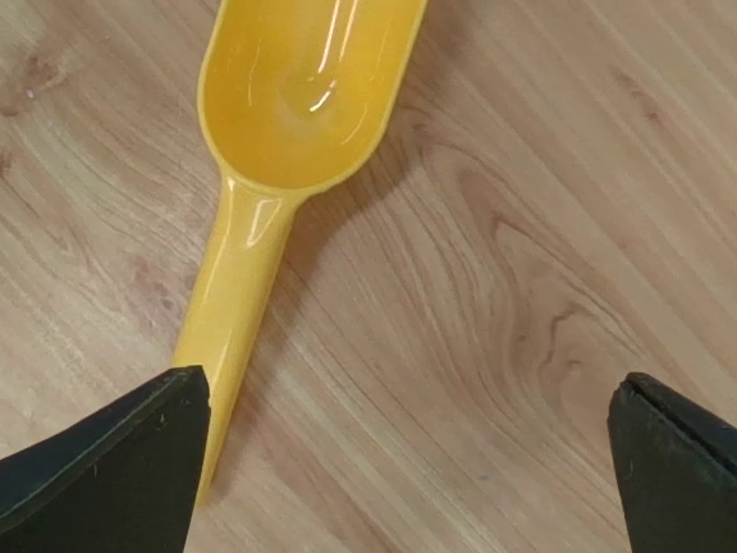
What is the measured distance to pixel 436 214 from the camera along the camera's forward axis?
29.3 centimetres

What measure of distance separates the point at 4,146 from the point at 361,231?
5.09 inches

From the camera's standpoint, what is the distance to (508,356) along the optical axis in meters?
0.290

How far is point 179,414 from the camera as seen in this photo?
13.3cm

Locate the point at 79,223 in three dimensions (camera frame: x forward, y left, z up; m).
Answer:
(0.295, 0.101, 0.019)

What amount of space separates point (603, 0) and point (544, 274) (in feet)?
0.333

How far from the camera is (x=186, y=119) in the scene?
29.7 cm

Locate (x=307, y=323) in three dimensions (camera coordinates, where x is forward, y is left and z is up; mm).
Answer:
(292, 21, -17)

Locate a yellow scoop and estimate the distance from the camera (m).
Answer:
(321, 10), 0.262 m

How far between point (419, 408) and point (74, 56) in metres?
0.174

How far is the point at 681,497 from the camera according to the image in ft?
0.355

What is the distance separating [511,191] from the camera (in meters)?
0.293

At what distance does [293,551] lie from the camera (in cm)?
28.8

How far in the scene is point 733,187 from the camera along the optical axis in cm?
29.1

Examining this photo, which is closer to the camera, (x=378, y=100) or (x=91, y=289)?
(x=378, y=100)

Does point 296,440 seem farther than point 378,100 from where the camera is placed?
Yes

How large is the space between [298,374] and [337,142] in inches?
3.25
